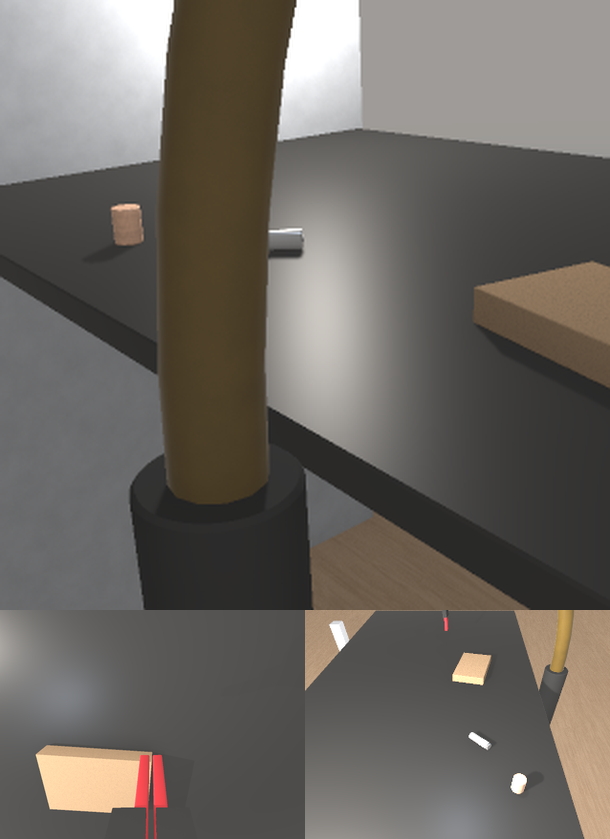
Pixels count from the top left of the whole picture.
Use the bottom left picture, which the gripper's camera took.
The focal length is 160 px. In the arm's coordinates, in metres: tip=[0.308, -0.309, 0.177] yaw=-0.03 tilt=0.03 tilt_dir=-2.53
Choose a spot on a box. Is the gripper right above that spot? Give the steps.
Box: at (89, 777)
Going straight down, the gripper lands at: (152, 712)
Gap right in the image ≈ -0.105 m
Gap up in the image ≈ -0.107 m
Image right, in the arm's axes = (cos(yaw), sin(yaw)) = (cos(-0.03), sin(-0.03)) = (1.000, -0.030)
Image up, in the arm's axes = (-sin(yaw), cos(yaw)) = (0.030, 1.000)
Move = gap right × image right + gap up × image up = -0.105 × (1.000, -0.030) + (-0.107) × (0.030, 1.000) = (-0.108, -0.104) m
Goal = tip + move = (0.308, -0.309) + (-0.108, -0.104) = (0.200, -0.413) m
Distance to move = √((-0.108)² + (-0.104)²) = 0.150 m
Lined up (within 0.02 m)? 0.150 ≥ 0.02, so no
